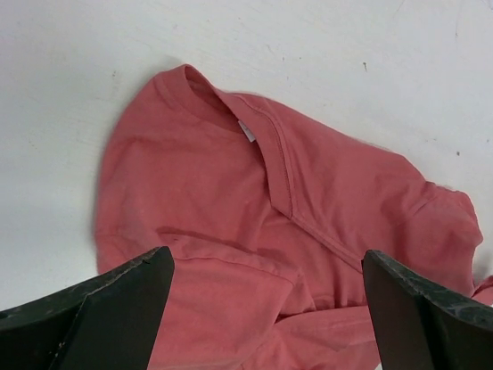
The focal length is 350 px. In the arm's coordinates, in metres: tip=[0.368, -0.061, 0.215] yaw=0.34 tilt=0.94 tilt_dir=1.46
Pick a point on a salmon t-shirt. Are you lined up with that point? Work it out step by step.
Salmon t-shirt: at (268, 204)
Where the gripper would land if lowered straight down: (164, 221)
Offset right in the image ≈ 0.102 m
Offset up in the image ≈ 0.015 m
Image right, in the arm's axes = (cos(yaw), sin(yaw)) = (cos(0.34), sin(0.34)) = (0.943, 0.333)
Image up, in the arm's axes = (-sin(yaw), cos(yaw)) = (-0.333, 0.943)
Move = offset right * image right + offset up * image up = 0.102 * (0.943, 0.333) + 0.015 * (-0.333, 0.943) = (0.091, 0.048) m
Goal = tip + move = (0.368, -0.061) + (0.091, 0.048) = (0.459, -0.013) m
Length of the move = sqrt(0.091^2 + 0.048^2) = 0.103 m
Lined up (within 0.02 m)? 0.103 >= 0.02, so no
